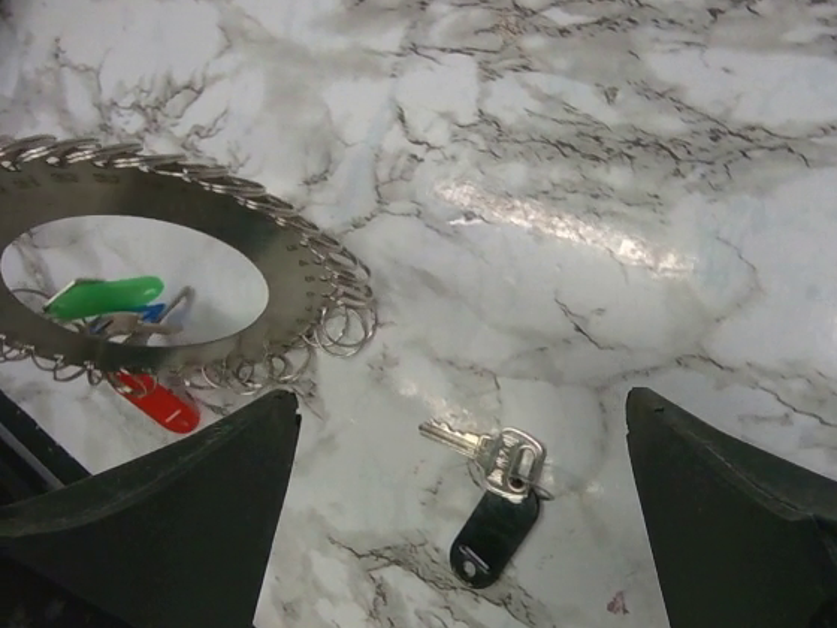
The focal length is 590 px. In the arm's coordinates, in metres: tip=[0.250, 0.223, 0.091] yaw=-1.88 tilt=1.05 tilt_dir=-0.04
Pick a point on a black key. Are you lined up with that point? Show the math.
Black key: at (499, 524)
Spot straight below the gripper: (554, 400)
Offset right in the picture: about -0.023 m
Offset up in the picture: about -0.046 m
Picture right, in the arm's axes = (cos(yaw), sin(yaw)) = (cos(-1.88), sin(-1.88)) = (-0.304, -0.953)
Picture up, in the arm's axes = (-sin(yaw), cos(yaw)) = (0.953, -0.304)
Move = offset right * picture right + offset up * picture up = -0.023 * (-0.304, -0.953) + (-0.046) * (0.953, -0.304) = (-0.037, 0.036) m
New position = tip + move = (0.250, 0.223) + (-0.037, 0.036) = (0.213, 0.259) m
Distance to move = sqrt((-0.037)^2 + 0.036^2) = 0.052 m
Lined up (within 0.02 m)? 0.052 >= 0.02, so no
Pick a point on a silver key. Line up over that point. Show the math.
Silver key: at (510, 456)
Spot straight below the gripper: (554, 400)
Offset right in the picture: about -0.019 m
Offset up in the picture: about -0.021 m
Picture right, in the arm's axes = (cos(yaw), sin(yaw)) = (cos(-1.88), sin(-1.88)) = (-0.304, -0.953)
Picture up, in the arm's axes = (-sin(yaw), cos(yaw)) = (0.953, -0.304)
Move = offset right * picture right + offset up * picture up = -0.019 * (-0.304, -0.953) + (-0.021) * (0.953, -0.304) = (-0.014, 0.024) m
New position = tip + move = (0.250, 0.223) + (-0.014, 0.024) = (0.236, 0.247) m
Distance to move = sqrt((-0.014)^2 + 0.024^2) = 0.028 m
Lined up to begin with (within 0.02 m)? 0.028 >= 0.02, so no
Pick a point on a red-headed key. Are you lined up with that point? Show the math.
Red-headed key: at (171, 408)
Spot straight below the gripper: (554, 400)
Offset right in the picture: about -0.190 m
Offset up in the picture: about -0.002 m
Picture right, in the arm's axes = (cos(yaw), sin(yaw)) = (cos(-1.88), sin(-1.88)) = (-0.304, -0.953)
Picture up, in the arm's axes = (-sin(yaw), cos(yaw)) = (0.953, -0.304)
Move = offset right * picture right + offset up * picture up = -0.190 * (-0.304, -0.953) + (-0.002) * (0.953, -0.304) = (0.056, 0.182) m
New position = tip + move = (0.250, 0.223) + (0.056, 0.182) = (0.306, 0.405) m
Distance to move = sqrt(0.056^2 + 0.182^2) = 0.190 m
Lined up (within 0.02 m)? 0.190 >= 0.02, so no
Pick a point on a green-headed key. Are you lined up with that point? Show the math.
Green-headed key: at (87, 296)
Spot straight below the gripper: (554, 400)
Offset right in the picture: about -0.183 m
Offset up in the picture: about 0.046 m
Picture right, in the arm's axes = (cos(yaw), sin(yaw)) = (cos(-1.88), sin(-1.88)) = (-0.304, -0.953)
Picture up, in the arm's axes = (-sin(yaw), cos(yaw)) = (0.953, -0.304)
Move = offset right * picture right + offset up * picture up = -0.183 * (-0.304, -0.953) + 0.046 * (0.953, -0.304) = (0.099, 0.160) m
New position = tip + move = (0.250, 0.223) + (0.099, 0.160) = (0.349, 0.383) m
Distance to move = sqrt(0.099^2 + 0.160^2) = 0.188 m
Lined up (within 0.02 m)? 0.188 >= 0.02, so no
